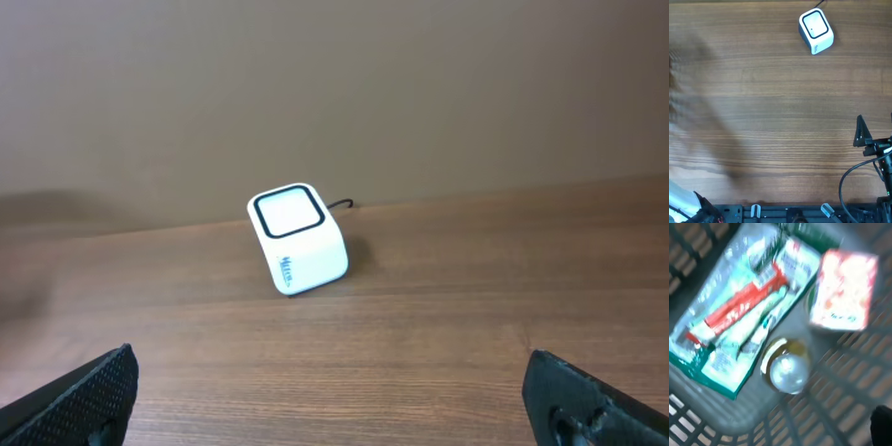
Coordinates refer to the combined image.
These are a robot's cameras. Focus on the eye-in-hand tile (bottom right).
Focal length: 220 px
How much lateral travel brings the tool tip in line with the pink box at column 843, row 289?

8.5 cm right

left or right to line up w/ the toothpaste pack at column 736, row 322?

Left

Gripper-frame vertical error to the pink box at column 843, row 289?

2.5 cm up

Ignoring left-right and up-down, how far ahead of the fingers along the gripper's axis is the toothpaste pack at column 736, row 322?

21.9 cm

